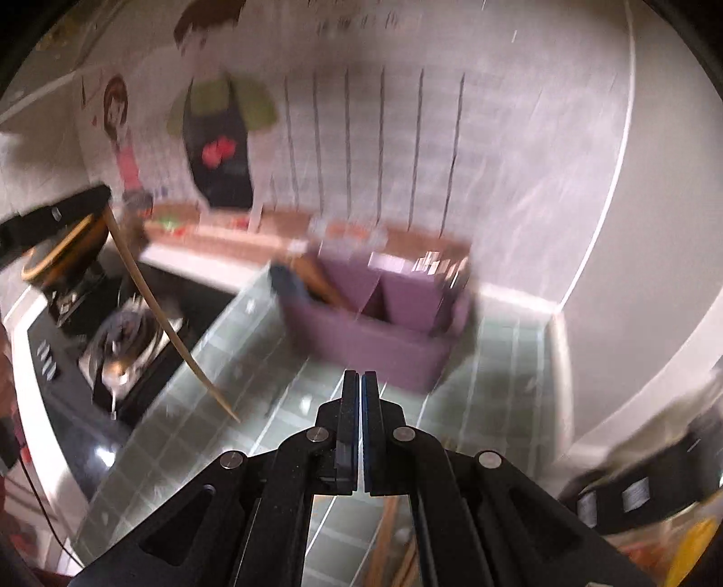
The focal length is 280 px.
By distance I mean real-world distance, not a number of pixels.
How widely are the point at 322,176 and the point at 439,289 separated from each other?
20.2 centimetres

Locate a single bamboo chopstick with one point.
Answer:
(166, 325)

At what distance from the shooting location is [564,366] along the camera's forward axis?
0.813ft

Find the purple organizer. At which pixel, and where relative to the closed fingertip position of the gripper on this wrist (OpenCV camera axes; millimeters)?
(374, 329), offset (11, -17, 108)

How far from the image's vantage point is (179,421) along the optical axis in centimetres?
26.1

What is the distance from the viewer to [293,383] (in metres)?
0.310

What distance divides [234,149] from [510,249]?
404 millimetres

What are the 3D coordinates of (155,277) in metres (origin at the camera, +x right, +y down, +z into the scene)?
(-0.428, -0.060, 0.463)

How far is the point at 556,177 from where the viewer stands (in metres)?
0.212

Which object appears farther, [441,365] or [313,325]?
[313,325]

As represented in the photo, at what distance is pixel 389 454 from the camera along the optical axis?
73 millimetres

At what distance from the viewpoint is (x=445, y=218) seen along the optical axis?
303 mm

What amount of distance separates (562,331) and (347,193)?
0.325 meters

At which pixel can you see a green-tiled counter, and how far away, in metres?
(253,342), 0.350 metres

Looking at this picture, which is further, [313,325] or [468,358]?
[468,358]

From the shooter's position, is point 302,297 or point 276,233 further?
point 276,233

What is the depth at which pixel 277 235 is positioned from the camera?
42.3 centimetres

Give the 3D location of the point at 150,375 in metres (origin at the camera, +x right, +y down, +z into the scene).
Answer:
(-0.295, 0.096, 0.301)

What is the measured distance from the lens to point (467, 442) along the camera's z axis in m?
0.251

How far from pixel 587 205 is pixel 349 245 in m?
0.313
